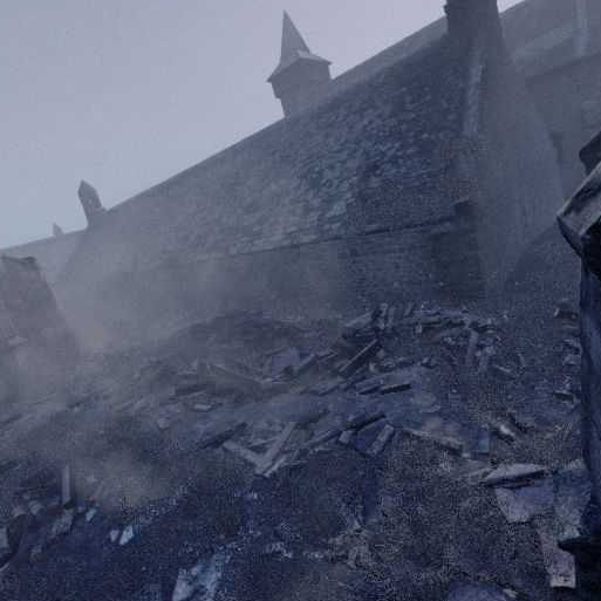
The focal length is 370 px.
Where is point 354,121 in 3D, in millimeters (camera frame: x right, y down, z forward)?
(2350, -7910, 16358)

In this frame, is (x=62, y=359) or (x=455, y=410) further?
(x=62, y=359)

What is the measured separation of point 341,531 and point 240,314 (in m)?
11.7

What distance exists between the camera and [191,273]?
71.2 feet

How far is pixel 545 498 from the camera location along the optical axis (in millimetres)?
4862

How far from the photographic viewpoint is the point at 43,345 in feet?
56.0

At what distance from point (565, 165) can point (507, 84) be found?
9459 mm

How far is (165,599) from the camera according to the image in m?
5.16

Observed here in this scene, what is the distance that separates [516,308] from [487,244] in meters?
2.39

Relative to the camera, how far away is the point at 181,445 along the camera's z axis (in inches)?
333

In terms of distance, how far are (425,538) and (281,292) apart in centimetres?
1313

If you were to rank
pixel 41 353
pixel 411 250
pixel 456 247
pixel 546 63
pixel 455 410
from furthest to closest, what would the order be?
pixel 546 63 → pixel 41 353 → pixel 411 250 → pixel 456 247 → pixel 455 410

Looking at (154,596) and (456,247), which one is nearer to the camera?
(154,596)

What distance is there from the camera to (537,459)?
5.16m

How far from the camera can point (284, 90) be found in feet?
109

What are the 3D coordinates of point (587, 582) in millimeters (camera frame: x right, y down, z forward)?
(1761, 1733, 2406)

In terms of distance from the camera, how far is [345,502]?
18.4 feet

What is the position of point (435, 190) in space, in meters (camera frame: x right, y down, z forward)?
(4.21, -3.47, 11.79)

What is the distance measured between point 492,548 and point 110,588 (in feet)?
16.3

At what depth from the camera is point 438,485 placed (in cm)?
545

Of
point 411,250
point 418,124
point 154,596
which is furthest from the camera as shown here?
point 418,124

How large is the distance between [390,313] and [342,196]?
5.59m

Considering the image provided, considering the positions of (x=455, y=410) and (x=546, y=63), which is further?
(x=546, y=63)
